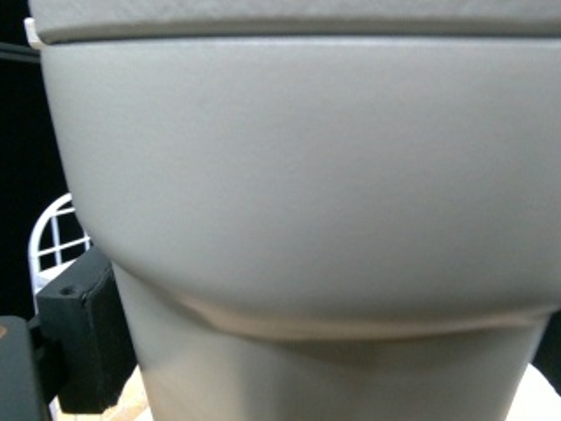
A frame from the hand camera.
Seen from the camera, the surface at x=76, y=316 lies at a depth of 69 mm.
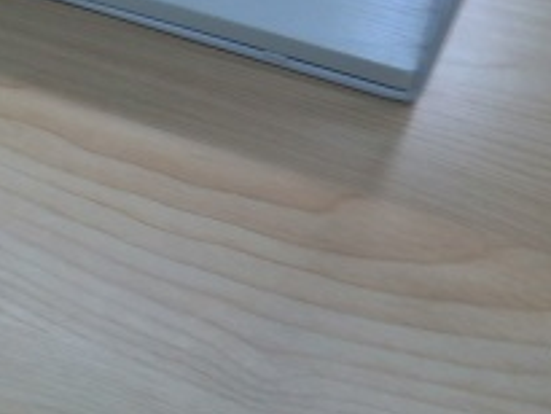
Seen from the camera, the surface at x=310, y=219 lies at a depth of 203 mm.
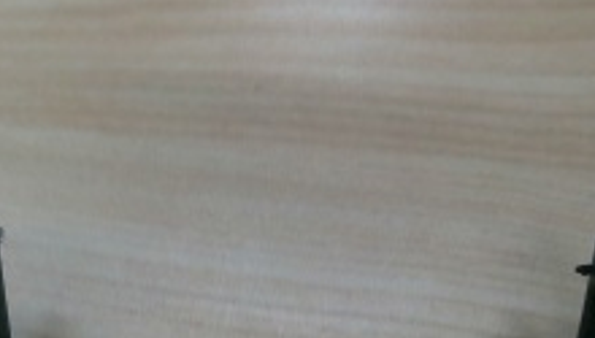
Seen from the camera, the surface at x=444, y=236 lies at a depth of 114 mm.
